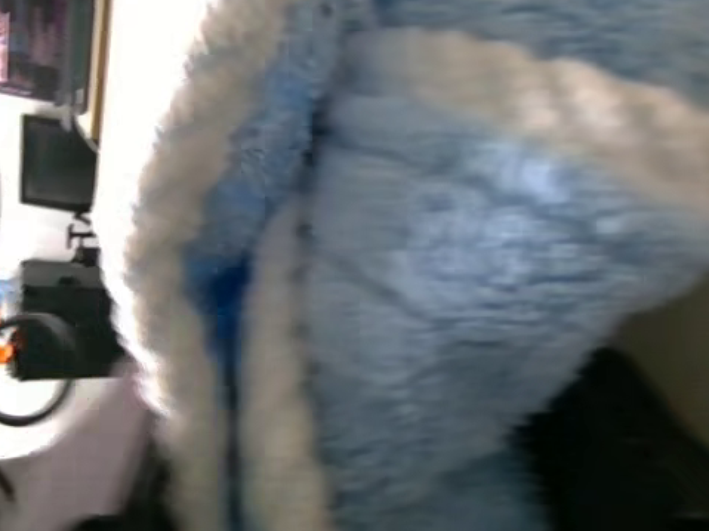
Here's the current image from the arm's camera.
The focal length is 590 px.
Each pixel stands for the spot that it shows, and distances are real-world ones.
Query: What is the direct line distance between the spot at (x=520, y=512) and the spot at (x=213, y=496)? Tell me briefly.
Result: About 3.8 cm, straight-line.
Query: Need depth of the spot at (x=520, y=512) from the camera. Answer in a sentence.
Result: Its depth is about 7.3 cm.
Query: What is the distance between the camera and the spot at (x=213, y=496)? Answer in a sentence.
Result: I'd estimate 6.0 cm.
Query: Estimate the distance between the camera and the spot at (x=370, y=333). Answer in a sentence.
Result: It's roughly 6.3 cm from the lens.
Query: How far off is the spot at (x=412, y=460) from the spot at (x=563, y=335)? Tell me briefly.
Result: Around 2.1 cm.
Query: Tell me how far into the scene the spot at (x=563, y=335) sits, measured from the camera. Answer in a sentence.
Result: The depth is 6.1 cm.
Query: Please tell me the depth of the spot at (x=592, y=73) as seen from the camera. Tell me briefly.
Result: Roughly 6.4 cm from the viewpoint.
